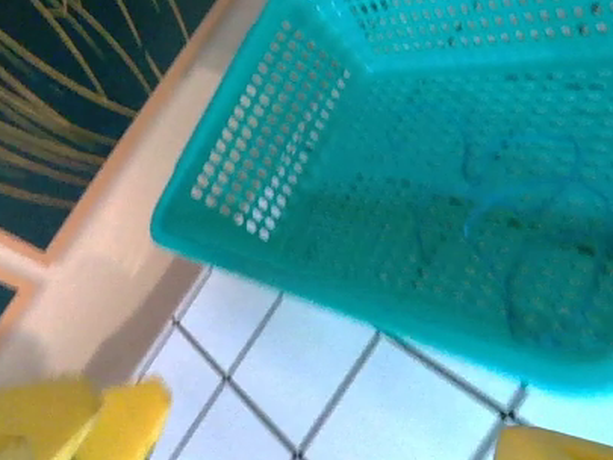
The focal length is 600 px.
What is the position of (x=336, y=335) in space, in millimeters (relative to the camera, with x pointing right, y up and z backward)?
(21, -74, -425)

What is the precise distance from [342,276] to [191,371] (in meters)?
0.164

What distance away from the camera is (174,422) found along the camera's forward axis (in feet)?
1.587

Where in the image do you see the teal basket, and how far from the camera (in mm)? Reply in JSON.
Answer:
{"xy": [262, 161], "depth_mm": 492}

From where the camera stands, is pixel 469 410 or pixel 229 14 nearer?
pixel 469 410

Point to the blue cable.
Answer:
(535,198)

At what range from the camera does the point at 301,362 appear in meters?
0.433

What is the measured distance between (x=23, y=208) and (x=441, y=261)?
0.363 m

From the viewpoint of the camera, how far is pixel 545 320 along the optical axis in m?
0.338

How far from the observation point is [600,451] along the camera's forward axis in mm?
83

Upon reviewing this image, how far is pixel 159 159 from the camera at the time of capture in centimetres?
57.5

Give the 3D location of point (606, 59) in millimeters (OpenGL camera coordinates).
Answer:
(186, 106, -393)

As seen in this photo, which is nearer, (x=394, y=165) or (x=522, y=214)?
(x=522, y=214)

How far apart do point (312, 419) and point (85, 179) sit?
0.305m

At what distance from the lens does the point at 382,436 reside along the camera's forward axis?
0.366m

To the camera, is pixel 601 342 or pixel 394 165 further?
pixel 394 165

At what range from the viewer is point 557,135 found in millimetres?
388

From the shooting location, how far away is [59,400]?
17.4cm

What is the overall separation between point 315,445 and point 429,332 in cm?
17.3
